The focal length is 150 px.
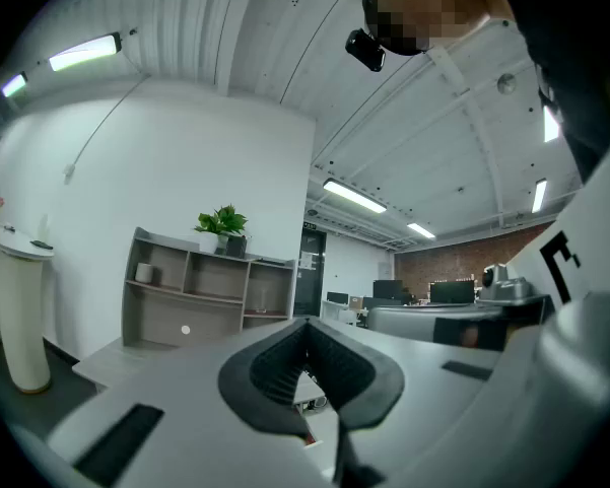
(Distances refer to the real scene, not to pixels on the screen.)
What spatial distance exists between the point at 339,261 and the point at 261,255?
389.5cm

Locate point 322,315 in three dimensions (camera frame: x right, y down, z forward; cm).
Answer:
(47.0, 195.4, 395.9)

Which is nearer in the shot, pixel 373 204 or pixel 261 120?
pixel 261 120

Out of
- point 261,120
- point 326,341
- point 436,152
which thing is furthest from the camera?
point 436,152

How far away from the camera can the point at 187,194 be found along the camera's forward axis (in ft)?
2.555

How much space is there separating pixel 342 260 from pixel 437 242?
3338 mm

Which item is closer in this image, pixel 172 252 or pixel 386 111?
pixel 172 252

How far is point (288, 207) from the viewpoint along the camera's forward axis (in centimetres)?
107.9

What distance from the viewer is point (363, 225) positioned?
397.7 cm

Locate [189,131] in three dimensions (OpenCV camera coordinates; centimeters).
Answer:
(-86.1, -83.7, 82.0)

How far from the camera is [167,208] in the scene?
28.15 inches

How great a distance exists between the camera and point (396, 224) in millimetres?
3841

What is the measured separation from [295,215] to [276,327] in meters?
1.036

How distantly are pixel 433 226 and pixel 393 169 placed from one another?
9.552 feet

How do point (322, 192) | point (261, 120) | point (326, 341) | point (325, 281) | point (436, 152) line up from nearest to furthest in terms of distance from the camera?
1. point (326, 341)
2. point (261, 120)
3. point (436, 152)
4. point (322, 192)
5. point (325, 281)

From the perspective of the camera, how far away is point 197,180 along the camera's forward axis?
0.816 metres

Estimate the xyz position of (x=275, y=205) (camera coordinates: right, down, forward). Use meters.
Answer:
(-0.204, -0.268, 1.032)

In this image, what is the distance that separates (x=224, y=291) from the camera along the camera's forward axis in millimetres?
799

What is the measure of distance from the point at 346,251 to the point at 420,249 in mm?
2742

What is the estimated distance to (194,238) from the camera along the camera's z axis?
0.765 metres

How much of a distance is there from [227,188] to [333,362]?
1.065m

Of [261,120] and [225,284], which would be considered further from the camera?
[261,120]

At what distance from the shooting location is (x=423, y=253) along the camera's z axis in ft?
15.046
